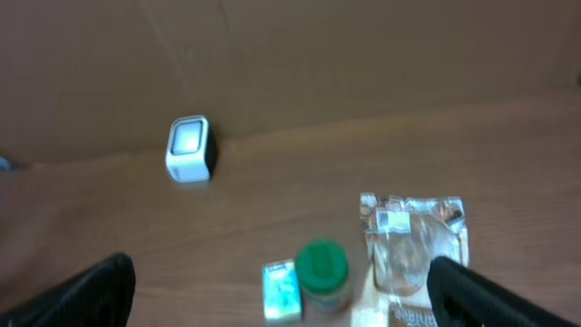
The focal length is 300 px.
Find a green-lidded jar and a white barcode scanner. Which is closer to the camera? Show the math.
Green-lidded jar: pixel (321, 263), depth: about 35.9 cm
White barcode scanner: pixel (192, 149), depth: about 61.9 cm
Depths: 35.9 < 61.9
Answer: green-lidded jar
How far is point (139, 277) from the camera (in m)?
0.503
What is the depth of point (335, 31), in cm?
54.3
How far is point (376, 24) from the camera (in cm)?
52.9
